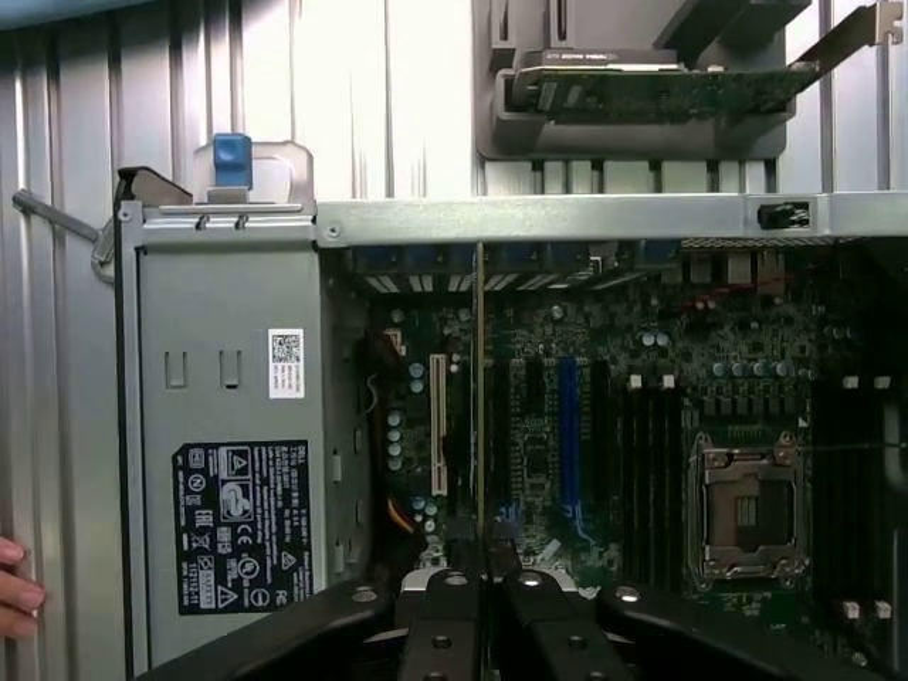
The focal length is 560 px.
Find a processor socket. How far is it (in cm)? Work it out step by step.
Pixel: (745, 493)
Edge pixels: (743, 449), (748, 578)
Span in pixels = √((748 − 743)² + (578 − 449)²) = 129 px
Actual span ≈ 8.3 cm
Distance from the camera = focal length × actual span / span in pixels = 560 × 8.3 / 129 = 36.0 cm
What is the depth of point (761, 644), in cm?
8.2
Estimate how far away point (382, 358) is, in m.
0.28
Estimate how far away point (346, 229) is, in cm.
20.1
